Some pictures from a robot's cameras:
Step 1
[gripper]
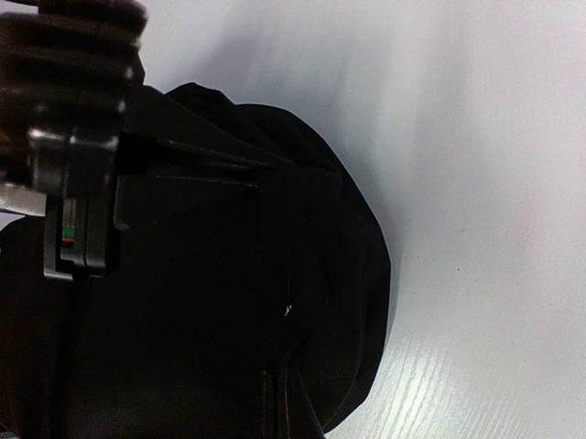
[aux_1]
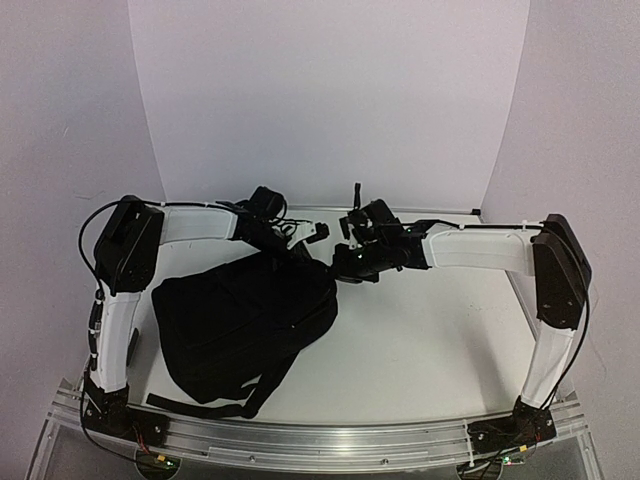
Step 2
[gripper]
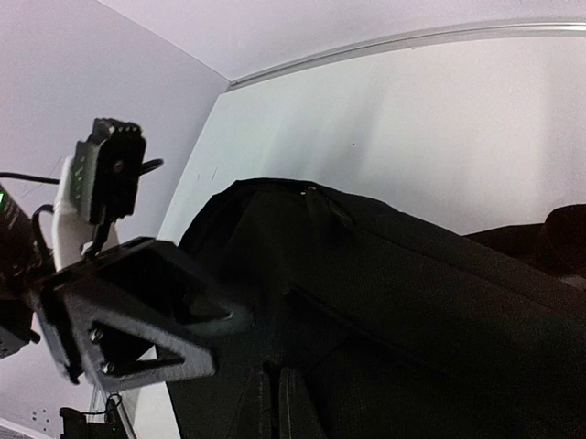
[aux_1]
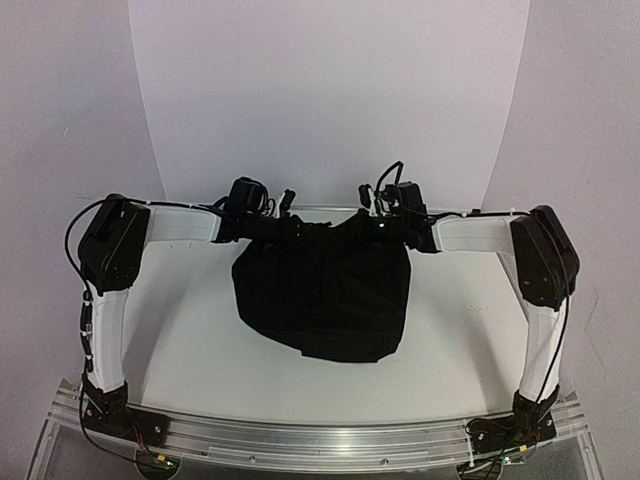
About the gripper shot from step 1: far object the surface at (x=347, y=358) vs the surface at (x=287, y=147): surface at (x=287, y=147)
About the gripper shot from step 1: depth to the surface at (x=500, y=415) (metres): 0.144
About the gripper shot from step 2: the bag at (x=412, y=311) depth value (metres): 0.126
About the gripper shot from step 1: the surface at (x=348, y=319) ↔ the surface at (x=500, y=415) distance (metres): 0.137
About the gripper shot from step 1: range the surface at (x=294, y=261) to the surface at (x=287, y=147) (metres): 0.117
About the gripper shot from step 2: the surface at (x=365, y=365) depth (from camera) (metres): 0.127
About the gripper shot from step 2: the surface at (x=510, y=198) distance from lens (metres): 0.186
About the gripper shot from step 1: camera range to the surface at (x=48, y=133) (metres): 0.033
